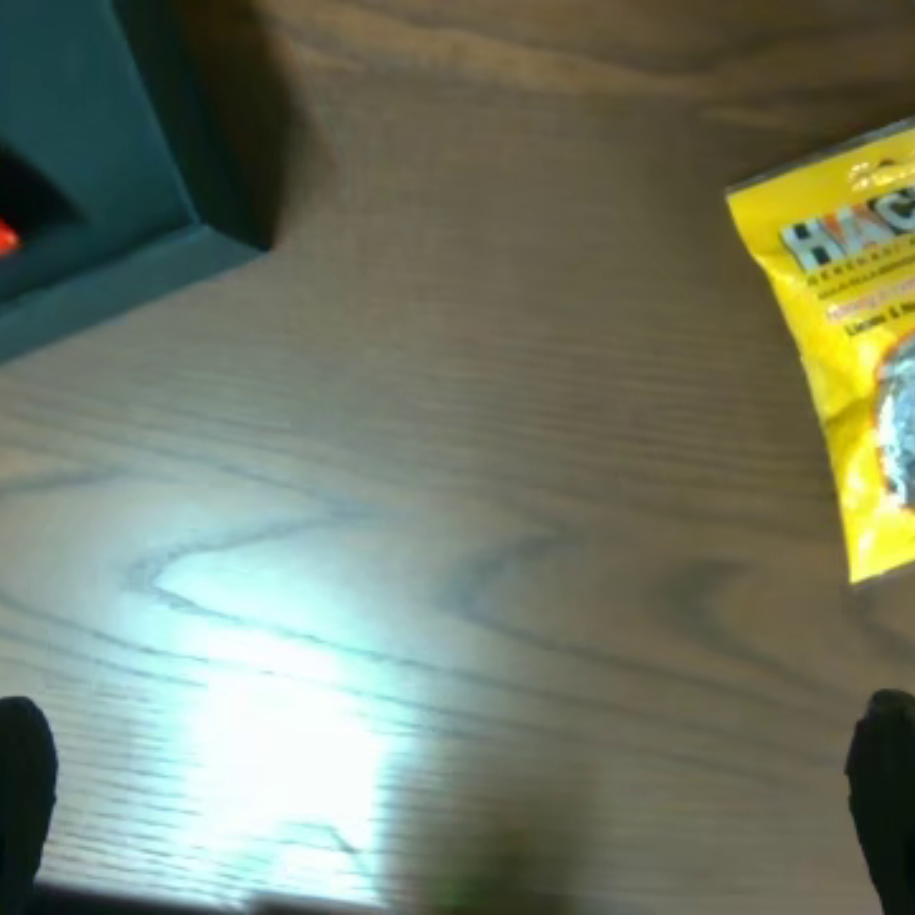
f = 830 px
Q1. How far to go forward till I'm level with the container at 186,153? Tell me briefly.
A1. About 9.0 in, forward only.

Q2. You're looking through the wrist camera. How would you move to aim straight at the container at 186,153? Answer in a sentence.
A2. Adjust 3.6 in to the left and 1.9 in up.

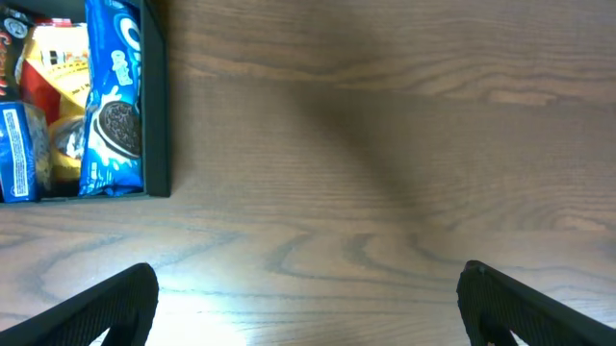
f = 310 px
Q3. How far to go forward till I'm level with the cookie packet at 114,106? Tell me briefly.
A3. About 6.7 in, forward only.

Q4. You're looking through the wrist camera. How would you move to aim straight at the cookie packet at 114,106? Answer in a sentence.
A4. Adjust 5.9 in to the left and 0.7 in up.

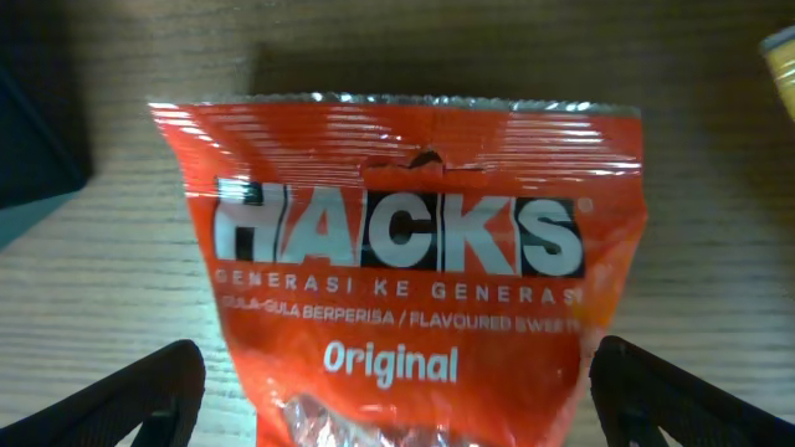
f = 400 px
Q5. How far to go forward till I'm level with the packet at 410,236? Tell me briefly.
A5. About 0.3 in, forward only.

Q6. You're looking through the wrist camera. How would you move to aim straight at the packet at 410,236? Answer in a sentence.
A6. Adjust 0.1 in to the right and 1.2 in up.

